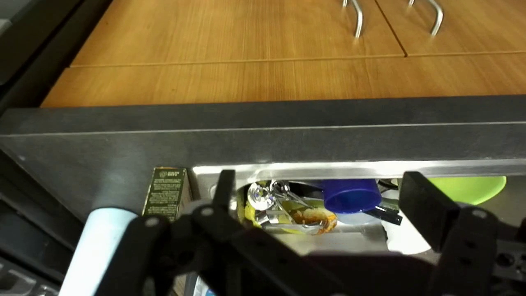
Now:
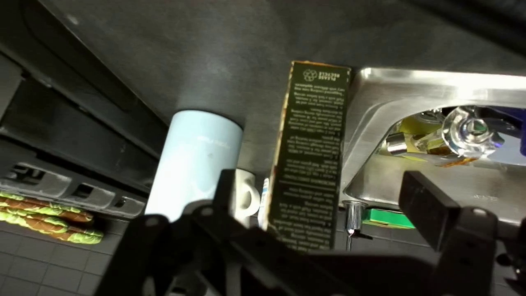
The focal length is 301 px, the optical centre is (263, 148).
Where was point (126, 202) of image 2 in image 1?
[43, 291]
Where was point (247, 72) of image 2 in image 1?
[133, 176]
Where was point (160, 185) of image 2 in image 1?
[74, 264]
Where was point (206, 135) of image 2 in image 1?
[113, 224]
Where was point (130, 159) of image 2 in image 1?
[51, 252]
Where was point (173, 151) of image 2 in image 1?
[87, 238]
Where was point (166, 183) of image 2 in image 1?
[79, 262]
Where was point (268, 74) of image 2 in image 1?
[146, 176]
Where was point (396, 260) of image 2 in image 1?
on the gripper
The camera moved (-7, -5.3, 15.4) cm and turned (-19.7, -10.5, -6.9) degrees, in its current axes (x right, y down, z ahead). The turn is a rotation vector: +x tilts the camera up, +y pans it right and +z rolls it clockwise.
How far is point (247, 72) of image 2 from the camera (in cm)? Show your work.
Match in image 1: (133, 176)
Lens distortion: small
Corrected for the turn = (133, 176) rotated by (19.7, 10.5, 6.9) degrees = (195, 60)
Shift in x = 195 - 247 = -52 px
Pixels from centre = 195 - 263 = -68 px
Depth = (focal length × move right - pixels from centre × move ahead) / shift = (301 × (-7) - (-68) × 15.4) / (-52) = (-2107 - (-1047.2)) / (-52) = -1059.8 / (-52) = 20.4 cm
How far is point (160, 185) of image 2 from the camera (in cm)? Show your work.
Match in image 1: (74, 264)
Lens distortion: small
Corrected for the turn = (74, 264) rotated by (19.7, 10.5, 6.9) degrees = (147, 133)
Shift in y = 133 - 185 = -52 px
Pixels from centre = 133 - 148 = -15 px
Depth = (focal length × move down - pixels from centre × move ahead) / shift = (301 × (-5.3) - (-15) × 15.4) / (-52) = (-1595.3 - (-231)) / (-52) = -1364.3 / (-52) = 26.2 cm
